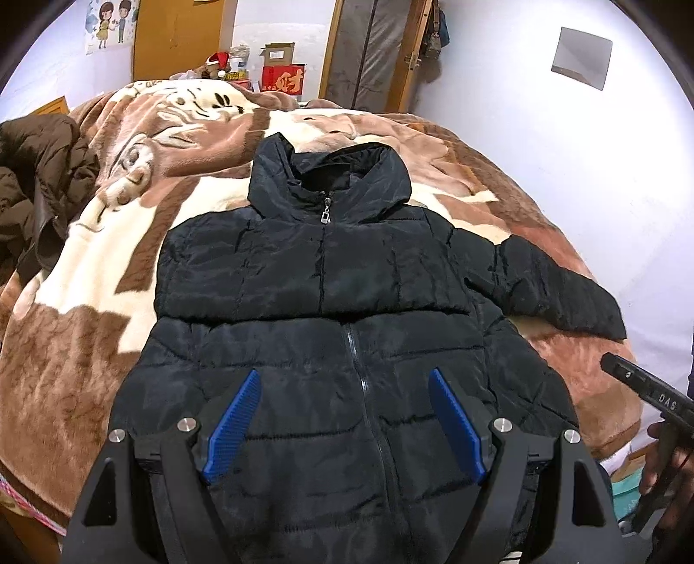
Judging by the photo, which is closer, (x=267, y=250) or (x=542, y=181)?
(x=267, y=250)

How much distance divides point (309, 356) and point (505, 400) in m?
0.224

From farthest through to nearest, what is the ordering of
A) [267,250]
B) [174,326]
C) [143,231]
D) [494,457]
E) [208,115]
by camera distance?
[208,115]
[143,231]
[267,250]
[174,326]
[494,457]

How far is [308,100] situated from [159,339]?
2805 mm

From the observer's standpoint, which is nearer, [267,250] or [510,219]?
[267,250]

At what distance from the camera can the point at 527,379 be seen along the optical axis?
0.829 feet

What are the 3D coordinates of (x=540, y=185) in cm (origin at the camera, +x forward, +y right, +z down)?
(109.3, 110.3, -62.7)

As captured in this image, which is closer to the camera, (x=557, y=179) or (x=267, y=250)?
(x=267, y=250)

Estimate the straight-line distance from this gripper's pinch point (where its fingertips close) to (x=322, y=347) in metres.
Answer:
0.146

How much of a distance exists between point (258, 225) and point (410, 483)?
0.348 meters

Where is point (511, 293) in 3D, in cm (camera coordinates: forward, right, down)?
(35.2, 25.8, -0.7)

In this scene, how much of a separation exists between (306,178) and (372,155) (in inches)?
6.70

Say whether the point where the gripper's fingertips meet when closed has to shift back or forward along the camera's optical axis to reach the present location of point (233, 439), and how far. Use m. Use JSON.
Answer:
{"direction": "back", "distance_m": 0.053}

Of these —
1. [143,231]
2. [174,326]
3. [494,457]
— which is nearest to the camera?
[494,457]

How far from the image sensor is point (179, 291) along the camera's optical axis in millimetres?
270

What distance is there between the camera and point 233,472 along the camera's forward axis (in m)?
0.171

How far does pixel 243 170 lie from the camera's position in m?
0.545

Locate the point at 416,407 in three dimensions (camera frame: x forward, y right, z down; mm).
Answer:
(231, 69, 103)

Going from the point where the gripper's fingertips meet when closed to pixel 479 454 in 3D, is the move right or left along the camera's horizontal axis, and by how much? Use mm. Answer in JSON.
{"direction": "right", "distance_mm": 40}

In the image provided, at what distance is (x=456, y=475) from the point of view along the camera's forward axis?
0.188m

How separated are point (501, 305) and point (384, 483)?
1.013 ft

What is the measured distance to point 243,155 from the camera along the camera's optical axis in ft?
1.846

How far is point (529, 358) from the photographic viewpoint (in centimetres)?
27.0

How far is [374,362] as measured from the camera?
0.881ft

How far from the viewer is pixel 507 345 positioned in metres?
0.291

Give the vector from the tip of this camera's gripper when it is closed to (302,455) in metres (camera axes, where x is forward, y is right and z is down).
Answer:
(0.061, -0.033, 0.095)

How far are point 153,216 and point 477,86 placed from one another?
7.070 ft
